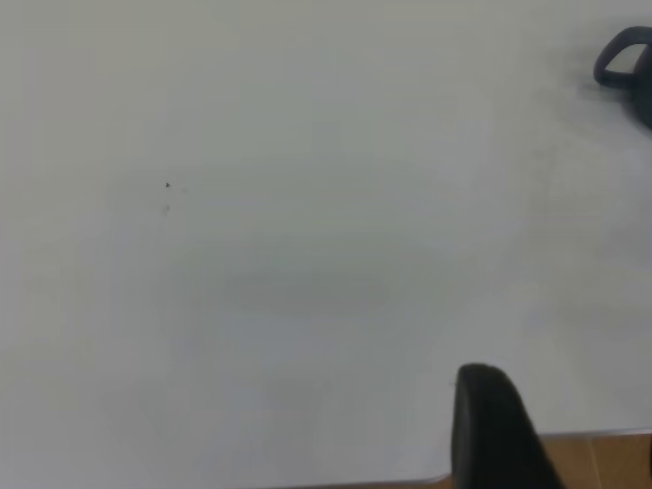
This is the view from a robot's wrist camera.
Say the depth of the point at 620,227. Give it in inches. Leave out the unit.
20.9

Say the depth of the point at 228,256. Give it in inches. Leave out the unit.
20.6

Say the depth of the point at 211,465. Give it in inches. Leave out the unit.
18.0

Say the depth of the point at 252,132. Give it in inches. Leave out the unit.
22.6

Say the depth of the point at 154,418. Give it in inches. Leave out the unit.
18.5

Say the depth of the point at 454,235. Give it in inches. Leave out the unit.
20.8

